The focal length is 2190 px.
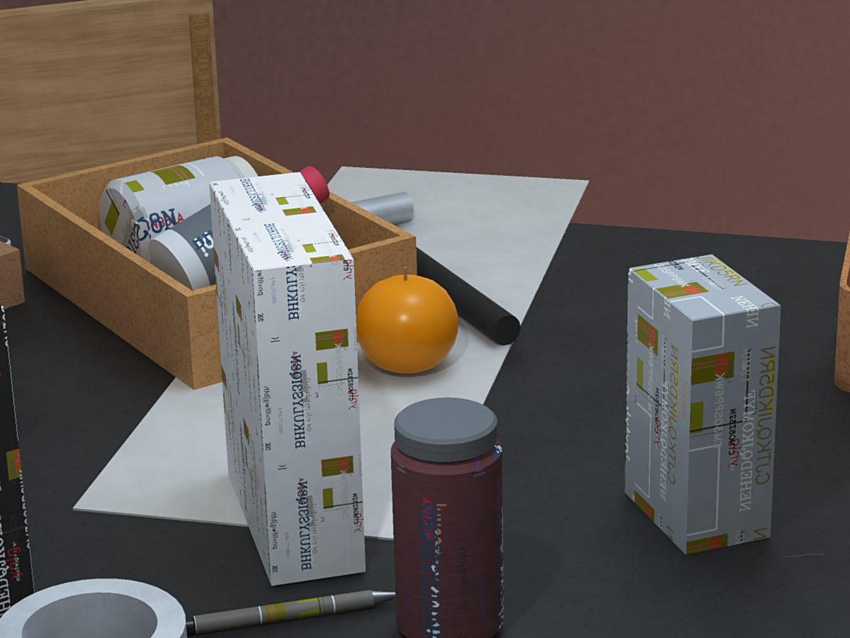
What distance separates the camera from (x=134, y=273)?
166.6cm

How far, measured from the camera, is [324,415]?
1324mm

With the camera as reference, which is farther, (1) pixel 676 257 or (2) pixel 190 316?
(1) pixel 676 257

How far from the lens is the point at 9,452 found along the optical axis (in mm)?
1295

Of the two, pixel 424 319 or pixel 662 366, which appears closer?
pixel 662 366

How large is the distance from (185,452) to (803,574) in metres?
0.442

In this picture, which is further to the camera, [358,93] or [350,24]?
[350,24]

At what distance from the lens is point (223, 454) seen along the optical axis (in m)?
1.530

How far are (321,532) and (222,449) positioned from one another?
0.663 ft

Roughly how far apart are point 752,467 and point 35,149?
1752mm

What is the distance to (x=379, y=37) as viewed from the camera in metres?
5.758

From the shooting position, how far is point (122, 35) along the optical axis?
292.3 cm

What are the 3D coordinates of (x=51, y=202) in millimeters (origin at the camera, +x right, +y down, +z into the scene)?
(-304, -95, 1786)

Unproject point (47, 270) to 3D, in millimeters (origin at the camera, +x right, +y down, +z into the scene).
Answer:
(-313, -40, 1816)

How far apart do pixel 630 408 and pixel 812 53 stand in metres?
4.248

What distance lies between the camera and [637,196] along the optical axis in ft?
15.133

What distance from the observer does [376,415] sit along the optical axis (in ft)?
5.184

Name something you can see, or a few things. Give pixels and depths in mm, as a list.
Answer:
- pen (285, 611): 1321 mm
